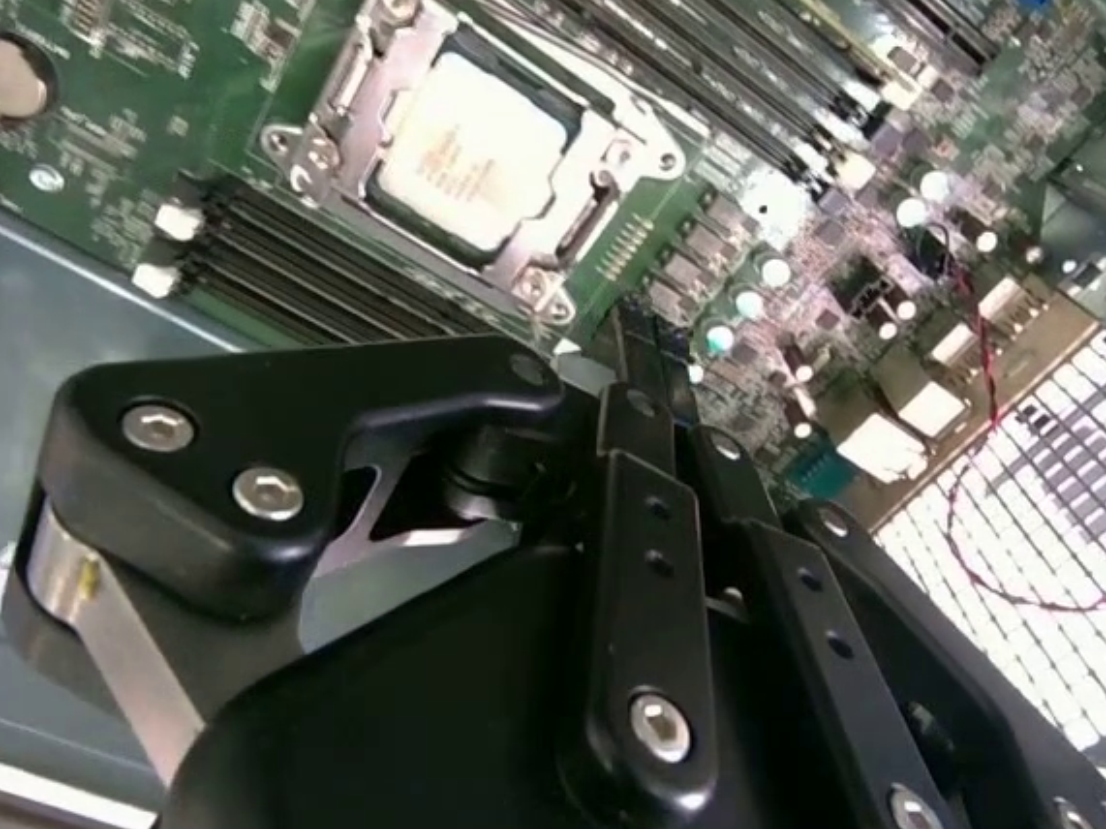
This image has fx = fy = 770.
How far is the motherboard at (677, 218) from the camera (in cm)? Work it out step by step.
Actual size ≈ 30.1 cm
Endpoints: (24, 218), (1039, 218)
Size in the image = 1039 − 24 = 1015 px
Distance from the camera = focal length × actual size ÷ size in the image = 770 × 30.1 ÷ 1015 = 22.8 cm
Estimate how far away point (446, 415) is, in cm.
9.8
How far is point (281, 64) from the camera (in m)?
0.204
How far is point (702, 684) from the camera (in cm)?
6.9
